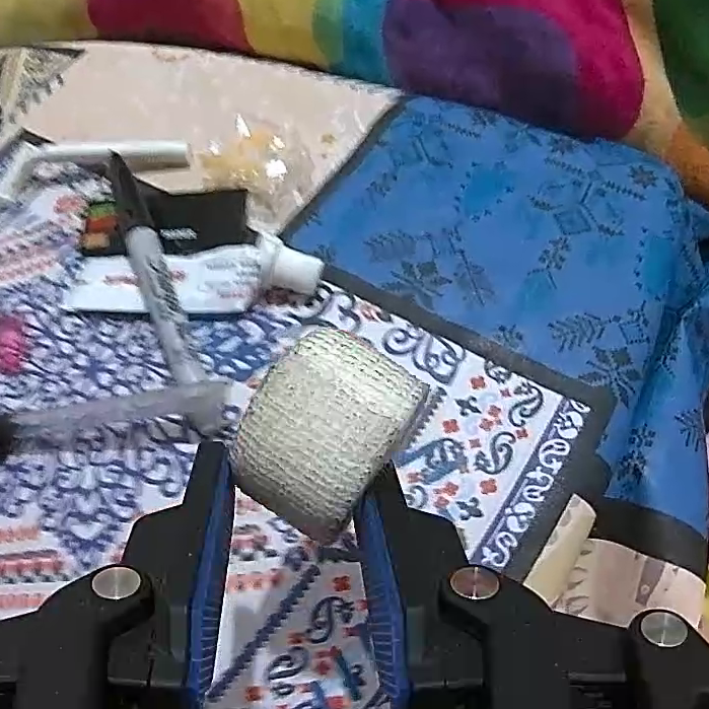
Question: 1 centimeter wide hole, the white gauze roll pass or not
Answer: no

